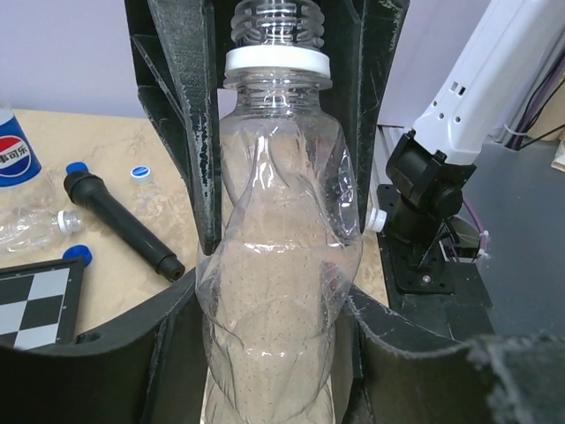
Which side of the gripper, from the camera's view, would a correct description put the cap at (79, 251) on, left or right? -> Left
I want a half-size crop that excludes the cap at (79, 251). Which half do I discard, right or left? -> Left
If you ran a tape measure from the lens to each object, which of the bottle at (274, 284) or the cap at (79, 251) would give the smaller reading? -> The bottle
